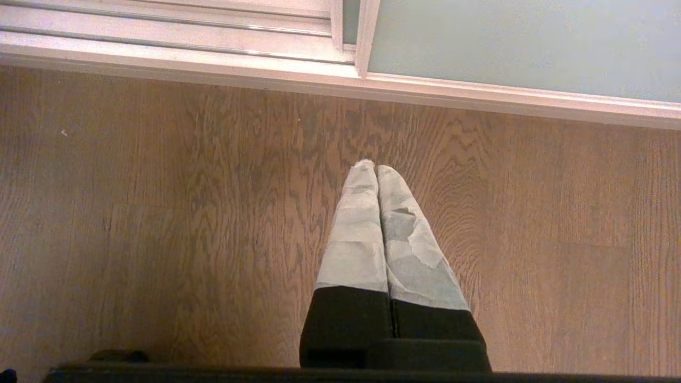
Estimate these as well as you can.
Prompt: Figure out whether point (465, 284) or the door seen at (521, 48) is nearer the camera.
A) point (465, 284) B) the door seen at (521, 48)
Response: B

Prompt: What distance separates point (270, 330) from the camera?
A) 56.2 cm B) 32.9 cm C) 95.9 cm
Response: A

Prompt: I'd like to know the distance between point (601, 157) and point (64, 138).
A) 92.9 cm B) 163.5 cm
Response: A

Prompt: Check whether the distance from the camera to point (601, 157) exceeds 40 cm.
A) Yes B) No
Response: A

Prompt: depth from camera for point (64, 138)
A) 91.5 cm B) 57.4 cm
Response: B

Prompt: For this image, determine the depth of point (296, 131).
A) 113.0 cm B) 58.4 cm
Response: B

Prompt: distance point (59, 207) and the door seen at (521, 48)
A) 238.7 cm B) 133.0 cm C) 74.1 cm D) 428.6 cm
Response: C

